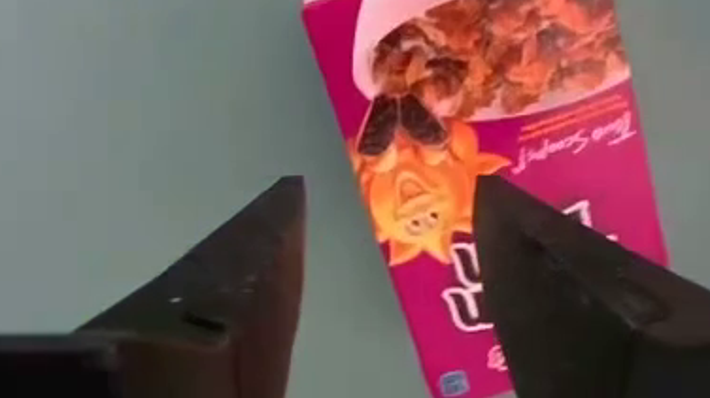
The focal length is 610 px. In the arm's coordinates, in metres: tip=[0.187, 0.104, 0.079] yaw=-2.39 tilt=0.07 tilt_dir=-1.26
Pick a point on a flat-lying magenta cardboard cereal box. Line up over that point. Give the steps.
Flat-lying magenta cardboard cereal box: at (503, 127)
Going straight down, the gripper lands at: (382, 135)
Offset right in the picture ~ 0.029 m
Offset up in the picture ~ 0.002 m
Picture right, in the arm's axes = (cos(yaw), sin(yaw)) = (cos(-2.39), sin(-2.39)) = (-0.731, -0.683)
Picture up, in the arm's axes = (-sin(yaw), cos(yaw)) = (0.683, -0.731)
Move = offset right * picture right + offset up * picture up = 0.029 * (-0.731, -0.683) + 0.002 * (0.683, -0.731) = (-0.020, -0.021) m
Goal = tip + move = (0.187, 0.104) + (-0.020, -0.021) = (0.167, 0.083) m
Distance to move = sqrt((-0.020)**2 + (-0.021)**2) = 0.029 m
Lined up already (within 0.02 m)? 0.029 >= 0.02, so no
